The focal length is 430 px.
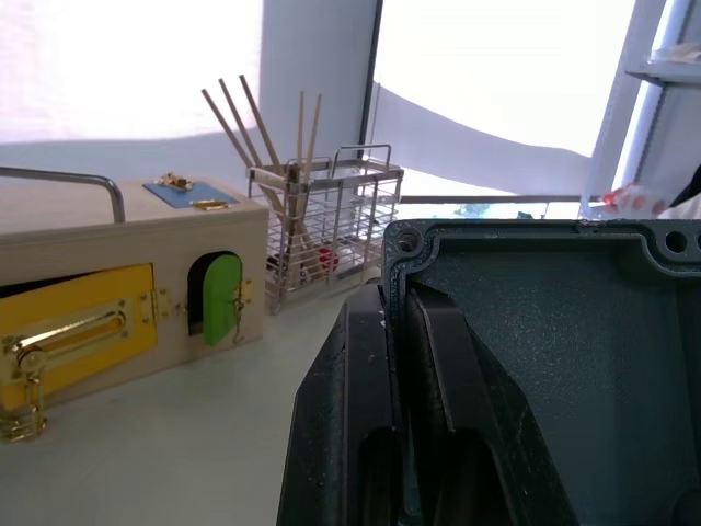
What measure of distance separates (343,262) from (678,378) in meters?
0.466

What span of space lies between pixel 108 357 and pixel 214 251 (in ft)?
0.381

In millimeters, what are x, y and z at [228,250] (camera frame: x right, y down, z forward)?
(-110, -11, 385)

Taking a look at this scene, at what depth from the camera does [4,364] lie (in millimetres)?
275

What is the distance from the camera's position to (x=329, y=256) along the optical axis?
1.767 feet

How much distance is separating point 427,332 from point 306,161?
451 mm

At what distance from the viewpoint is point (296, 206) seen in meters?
0.469

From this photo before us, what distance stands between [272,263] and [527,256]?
409 millimetres

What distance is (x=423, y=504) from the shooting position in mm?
67

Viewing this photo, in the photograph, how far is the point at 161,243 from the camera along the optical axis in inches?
13.37

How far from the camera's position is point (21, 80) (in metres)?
0.613

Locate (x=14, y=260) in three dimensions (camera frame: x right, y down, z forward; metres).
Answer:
(-0.217, -0.002, 0.274)

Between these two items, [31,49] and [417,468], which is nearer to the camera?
[417,468]

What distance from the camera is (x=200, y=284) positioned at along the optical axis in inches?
14.74

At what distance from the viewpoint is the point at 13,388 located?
0.927ft

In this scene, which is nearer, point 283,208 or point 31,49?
point 283,208

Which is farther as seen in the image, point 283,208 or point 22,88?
point 22,88

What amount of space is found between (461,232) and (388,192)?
48.9 cm

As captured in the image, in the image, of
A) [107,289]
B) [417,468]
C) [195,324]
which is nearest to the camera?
[417,468]

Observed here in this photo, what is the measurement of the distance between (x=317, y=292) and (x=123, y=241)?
25.5cm

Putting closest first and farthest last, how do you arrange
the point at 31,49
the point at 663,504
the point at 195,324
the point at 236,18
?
1. the point at 663,504
2. the point at 195,324
3. the point at 31,49
4. the point at 236,18

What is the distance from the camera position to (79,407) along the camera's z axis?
320 millimetres

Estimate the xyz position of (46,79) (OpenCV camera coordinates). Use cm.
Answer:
(-44.6, -26.8, 62.2)
